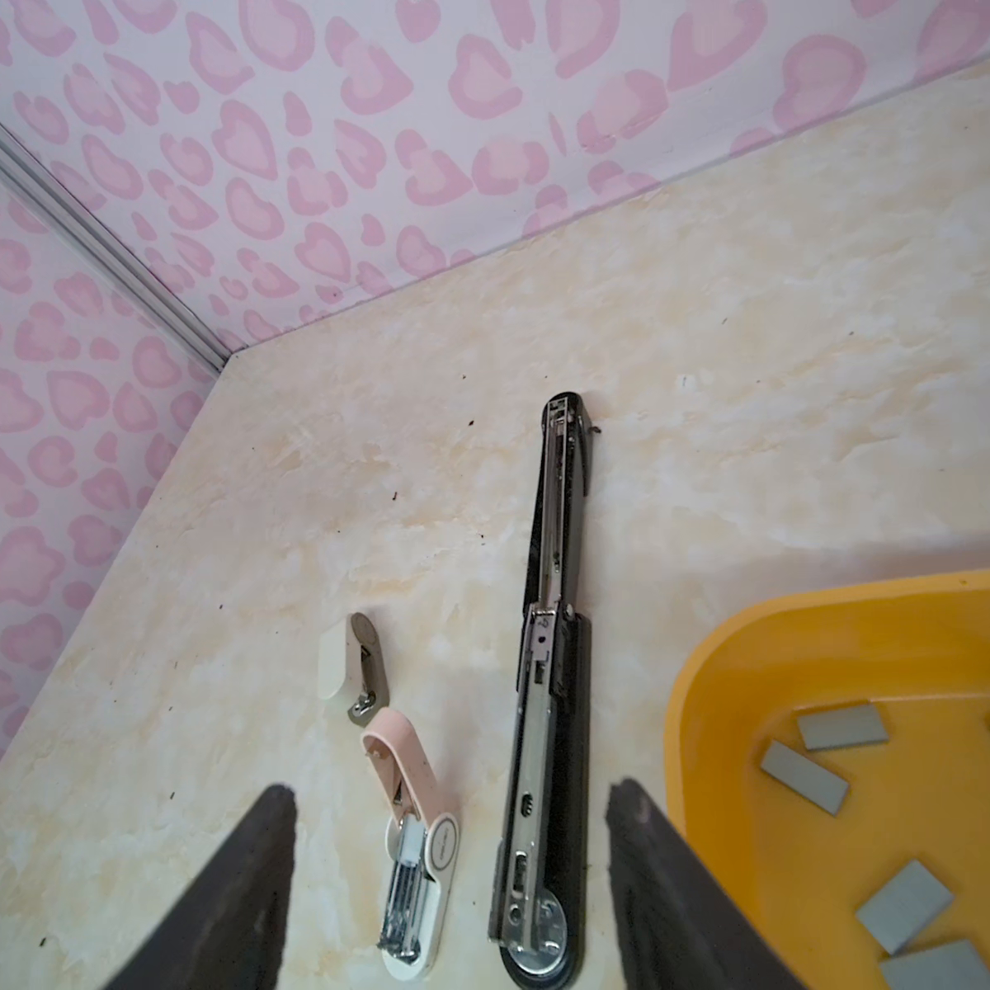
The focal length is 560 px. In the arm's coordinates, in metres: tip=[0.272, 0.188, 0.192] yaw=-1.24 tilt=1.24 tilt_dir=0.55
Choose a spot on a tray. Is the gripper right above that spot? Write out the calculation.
Tray: at (686, 713)
Spot straight below the gripper: (700, 915)
Offset right in the picture ≈ 0.025 m (measured in the arm's xy plane; from this camera angle, the point appears left of the landing spot)
Offset up in the picture ≈ 0.048 m
Picture right, in the arm's axes = (cos(yaw), sin(yaw)) = (cos(-1.24), sin(-1.24)) = (0.325, -0.946)
Picture up, in the arm's axes = (-sin(yaw), cos(yaw)) = (0.946, 0.325)
Move = offset right × picture right + offset up × picture up = 0.025 × (0.325, -0.946) + 0.048 × (0.946, 0.325) = (0.054, -0.008) m
Goal = tip + move = (0.272, 0.188) + (0.054, -0.008) = (0.326, 0.180) m
Distance to move = √(0.054² + (-0.008)²) = 0.055 m
Lined up (within 0.02 m)? 0.055 ≥ 0.02, so no
